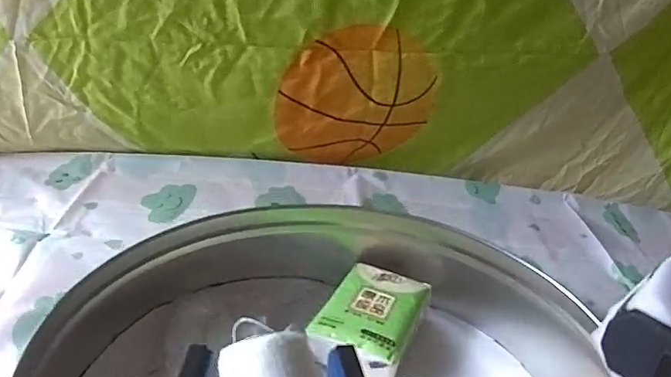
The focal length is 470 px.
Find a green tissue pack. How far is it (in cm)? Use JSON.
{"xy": [376, 307], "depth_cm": 24.5}
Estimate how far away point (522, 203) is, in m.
0.430
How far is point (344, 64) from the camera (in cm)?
38.0
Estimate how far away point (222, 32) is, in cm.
36.6
